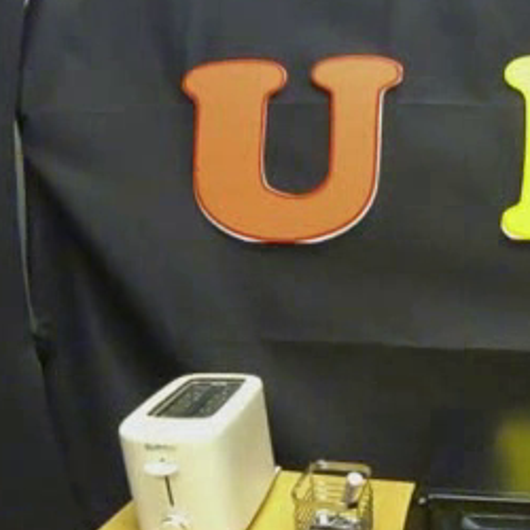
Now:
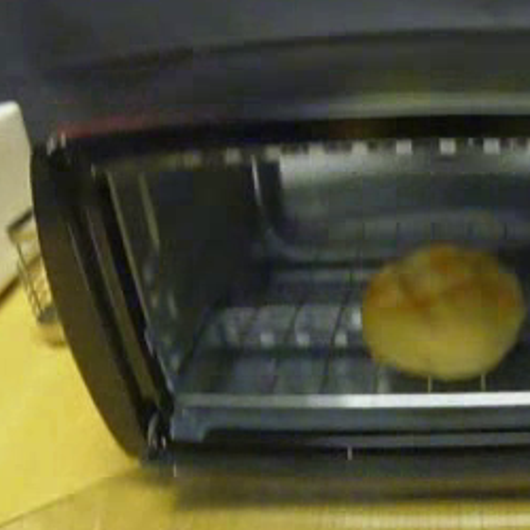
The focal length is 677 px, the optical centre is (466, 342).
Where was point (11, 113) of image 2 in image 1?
[256, 385]
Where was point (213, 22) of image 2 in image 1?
[406, 322]
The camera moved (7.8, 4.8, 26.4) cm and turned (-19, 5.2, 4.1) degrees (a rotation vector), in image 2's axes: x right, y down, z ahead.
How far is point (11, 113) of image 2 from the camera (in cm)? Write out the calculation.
In image 1: (256, 385)
Lens distortion: too large to triangulate
Depth ~ 47.8 cm
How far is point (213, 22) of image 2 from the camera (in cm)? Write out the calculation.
In image 1: (406, 322)
Lens distortion: too large to triangulate
Depth ~ 56.6 cm
